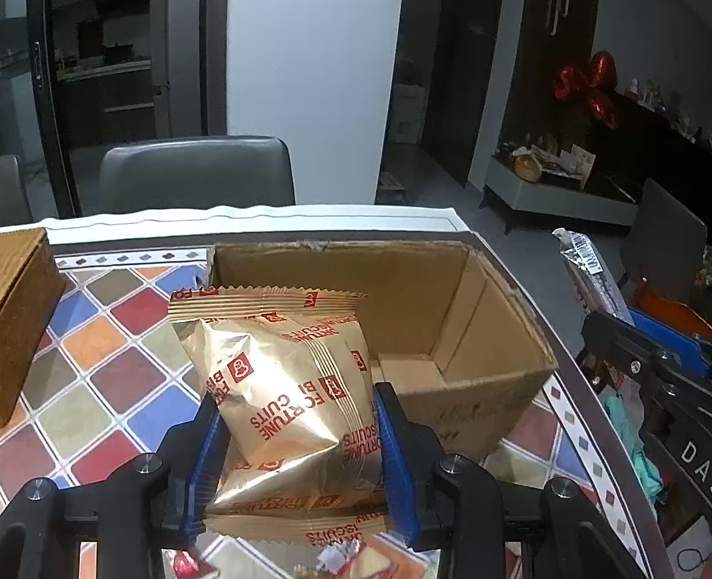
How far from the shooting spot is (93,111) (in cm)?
243.5

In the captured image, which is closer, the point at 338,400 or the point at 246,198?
the point at 338,400

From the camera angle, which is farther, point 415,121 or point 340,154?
point 415,121

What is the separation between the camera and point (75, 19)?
2098 millimetres

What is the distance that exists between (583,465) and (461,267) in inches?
10.28

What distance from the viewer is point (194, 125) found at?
129.4cm

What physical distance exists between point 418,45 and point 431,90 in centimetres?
45.1

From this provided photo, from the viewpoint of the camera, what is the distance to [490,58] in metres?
2.235

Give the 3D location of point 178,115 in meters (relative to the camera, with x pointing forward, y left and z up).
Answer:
(1.303, 0.687, 0.708)

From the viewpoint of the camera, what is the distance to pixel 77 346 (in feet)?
1.157

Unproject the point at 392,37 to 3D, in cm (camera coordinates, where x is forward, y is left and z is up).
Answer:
(114.9, -16.1, 89.0)

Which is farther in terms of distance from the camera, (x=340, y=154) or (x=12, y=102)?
(x=12, y=102)

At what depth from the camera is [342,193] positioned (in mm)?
1515

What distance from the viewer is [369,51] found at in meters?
1.169

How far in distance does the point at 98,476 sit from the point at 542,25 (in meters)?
2.783

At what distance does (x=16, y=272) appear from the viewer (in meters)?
0.300

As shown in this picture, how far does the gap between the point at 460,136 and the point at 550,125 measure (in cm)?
78.1
